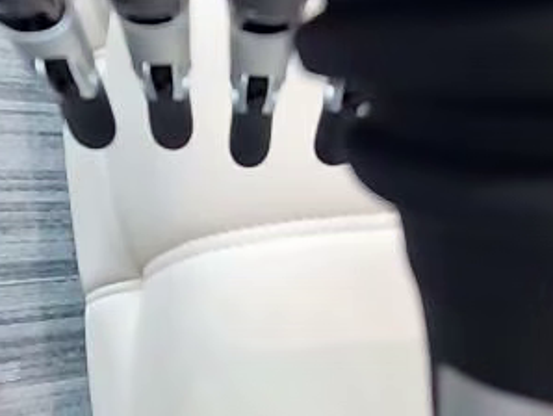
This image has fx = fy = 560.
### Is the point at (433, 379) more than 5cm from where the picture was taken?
yes

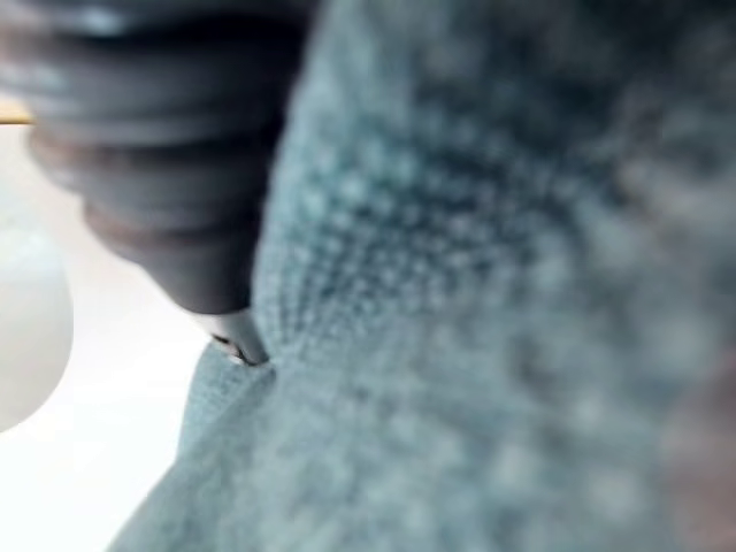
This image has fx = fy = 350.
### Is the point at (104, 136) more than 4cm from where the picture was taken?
yes

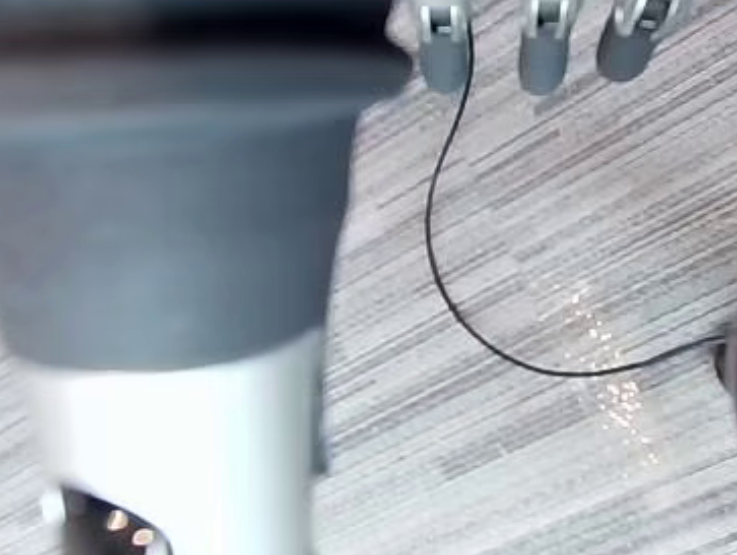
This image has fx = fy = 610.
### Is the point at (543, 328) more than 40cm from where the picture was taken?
yes

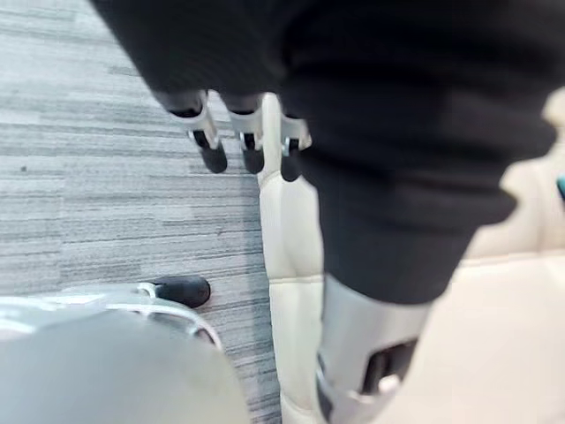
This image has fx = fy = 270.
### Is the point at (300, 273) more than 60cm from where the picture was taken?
no

